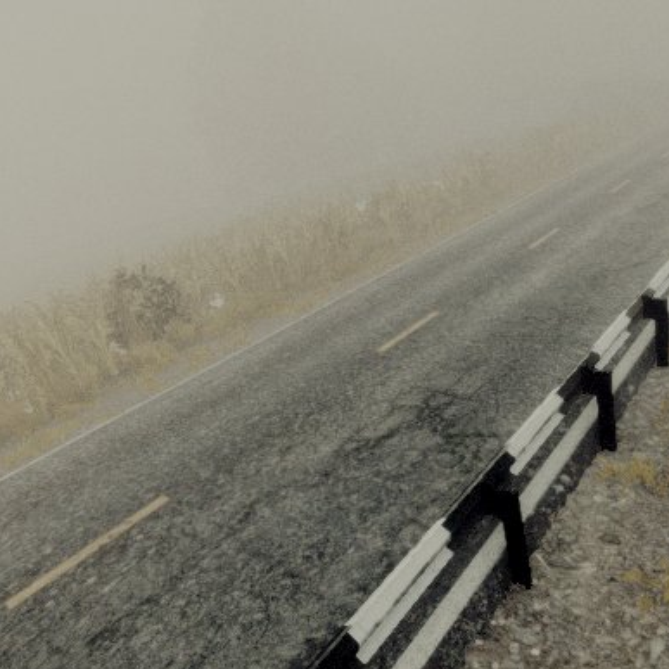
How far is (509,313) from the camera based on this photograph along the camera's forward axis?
9.14 metres

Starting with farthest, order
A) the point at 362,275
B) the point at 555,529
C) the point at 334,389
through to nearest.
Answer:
1. the point at 362,275
2. the point at 334,389
3. the point at 555,529

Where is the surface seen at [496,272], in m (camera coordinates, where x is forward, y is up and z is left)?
(11.61, 1.28, -3.43)

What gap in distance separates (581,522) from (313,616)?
7.84 ft

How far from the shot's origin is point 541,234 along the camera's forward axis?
13.8m

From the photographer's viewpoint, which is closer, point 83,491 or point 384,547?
point 384,547

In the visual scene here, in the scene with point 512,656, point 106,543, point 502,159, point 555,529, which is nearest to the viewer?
point 512,656

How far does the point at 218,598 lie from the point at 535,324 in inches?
243

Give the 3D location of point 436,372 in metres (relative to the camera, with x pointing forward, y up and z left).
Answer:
(7.67, -0.55, -1.44)

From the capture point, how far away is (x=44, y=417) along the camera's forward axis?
35.7 feet

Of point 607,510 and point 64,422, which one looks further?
point 64,422

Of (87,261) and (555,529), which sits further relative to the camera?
(87,261)

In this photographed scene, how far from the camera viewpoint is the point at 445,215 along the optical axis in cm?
2183

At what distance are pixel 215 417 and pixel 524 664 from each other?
5643mm

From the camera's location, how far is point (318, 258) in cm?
1663

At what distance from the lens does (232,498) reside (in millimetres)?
5911

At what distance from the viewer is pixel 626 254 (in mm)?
10660

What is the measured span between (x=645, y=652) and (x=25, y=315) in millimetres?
18776

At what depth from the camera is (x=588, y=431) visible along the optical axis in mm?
5615

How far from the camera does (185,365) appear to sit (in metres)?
12.0

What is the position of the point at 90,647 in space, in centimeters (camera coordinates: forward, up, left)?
(436, -252, 196)
